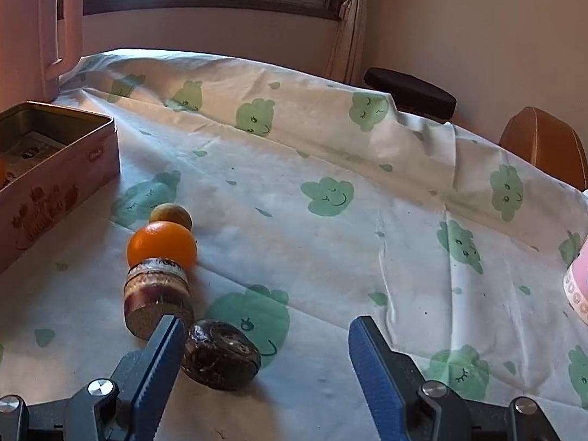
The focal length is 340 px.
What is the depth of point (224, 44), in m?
1.426
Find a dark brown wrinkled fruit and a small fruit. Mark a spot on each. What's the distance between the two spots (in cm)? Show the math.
Dark brown wrinkled fruit: at (220, 357), depth ≈ 12.6 cm
Small fruit: at (162, 239), depth ≈ 17.2 cm
Offset in the image plane ≈ 5.9 cm
Depth offset = 17.2 - 12.6 = 4.6 cm
Distance = sqrt(offset in the image plane^2 + depth offset^2) = sqrt(5.9^2 + 4.6^2) = 7.5 cm
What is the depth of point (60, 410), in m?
0.067
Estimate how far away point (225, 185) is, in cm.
26.0
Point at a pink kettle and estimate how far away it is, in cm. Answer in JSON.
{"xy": [23, 61], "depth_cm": 32.2}
